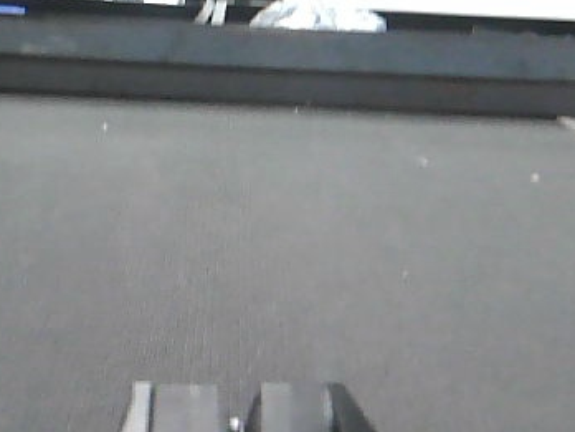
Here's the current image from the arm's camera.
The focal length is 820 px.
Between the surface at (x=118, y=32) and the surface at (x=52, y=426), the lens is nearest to the surface at (x=52, y=426).
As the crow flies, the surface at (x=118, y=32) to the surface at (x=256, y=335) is 21 inches.
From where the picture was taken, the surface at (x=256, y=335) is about 18 inches away.
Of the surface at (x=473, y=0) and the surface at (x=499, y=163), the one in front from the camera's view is the surface at (x=499, y=163).
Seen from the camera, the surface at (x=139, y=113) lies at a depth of 33 inches.
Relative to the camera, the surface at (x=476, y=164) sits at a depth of 30 inches.
